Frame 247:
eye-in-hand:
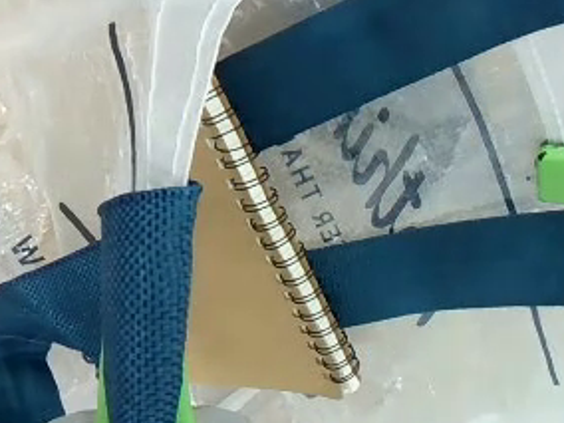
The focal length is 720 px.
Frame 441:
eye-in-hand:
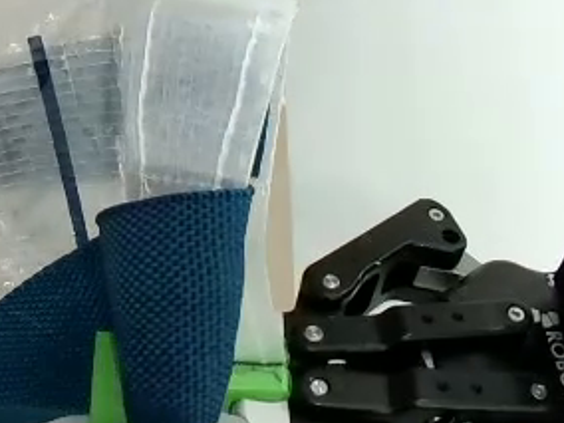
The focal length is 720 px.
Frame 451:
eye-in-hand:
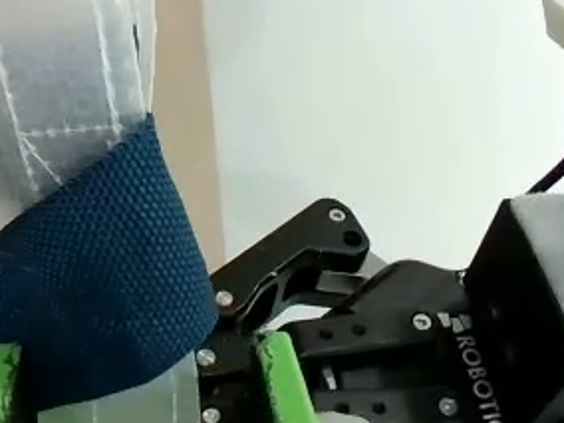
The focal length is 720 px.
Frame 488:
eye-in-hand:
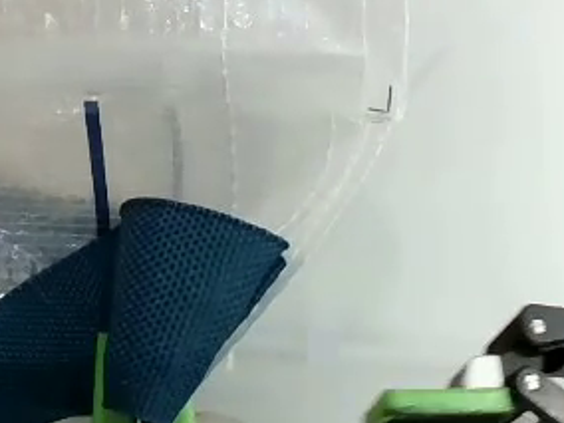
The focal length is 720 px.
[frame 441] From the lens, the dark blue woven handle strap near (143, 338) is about 11.2 centimetres away.
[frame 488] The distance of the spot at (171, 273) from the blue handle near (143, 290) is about 0.5 centimetres.
